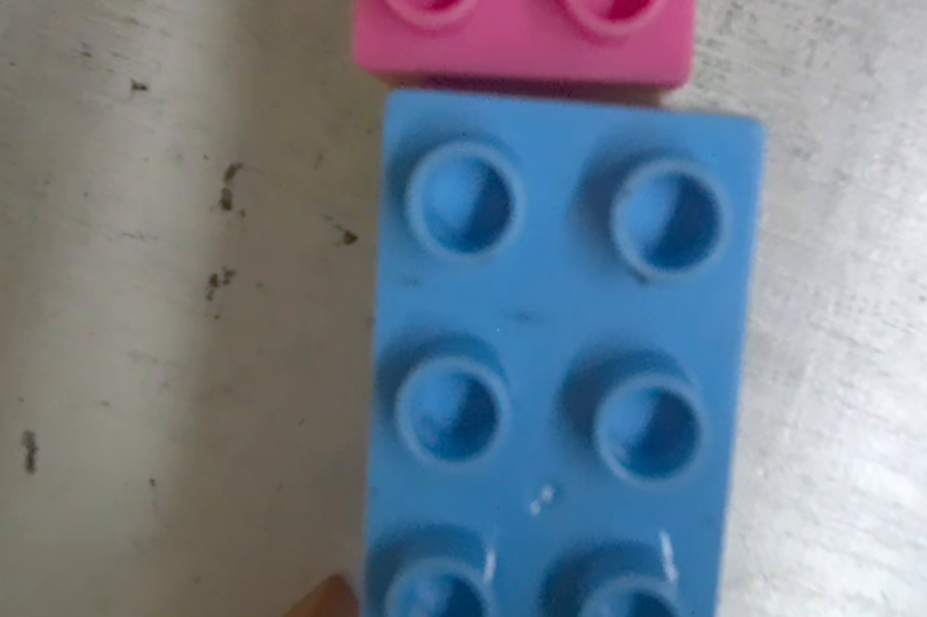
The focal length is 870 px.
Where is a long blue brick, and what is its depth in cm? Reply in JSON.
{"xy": [569, 218], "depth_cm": 7.6}
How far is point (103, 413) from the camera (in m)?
0.138
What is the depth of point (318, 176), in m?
0.137
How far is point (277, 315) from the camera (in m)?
0.138
